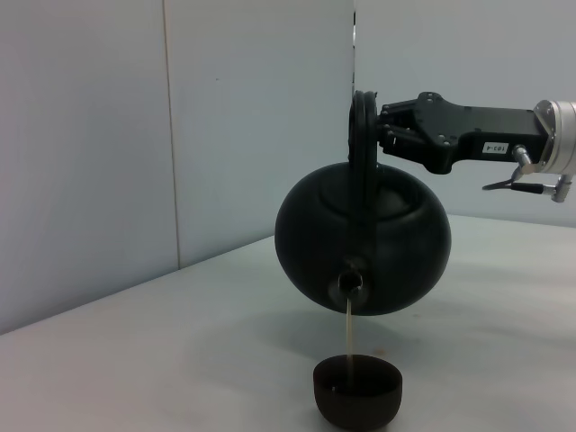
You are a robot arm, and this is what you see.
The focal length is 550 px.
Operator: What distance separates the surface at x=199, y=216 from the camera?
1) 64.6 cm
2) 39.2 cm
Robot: 1) 64.6 cm
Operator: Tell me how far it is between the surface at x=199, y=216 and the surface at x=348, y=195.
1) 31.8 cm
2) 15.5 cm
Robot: 1) 31.8 cm
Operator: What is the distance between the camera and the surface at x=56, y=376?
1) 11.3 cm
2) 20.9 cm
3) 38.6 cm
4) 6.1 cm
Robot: 3) 38.6 cm
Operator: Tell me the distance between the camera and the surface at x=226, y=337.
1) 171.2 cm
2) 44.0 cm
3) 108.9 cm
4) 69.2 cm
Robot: 2) 44.0 cm
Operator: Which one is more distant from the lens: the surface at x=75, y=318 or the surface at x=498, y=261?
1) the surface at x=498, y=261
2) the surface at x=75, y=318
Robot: 1) the surface at x=498, y=261
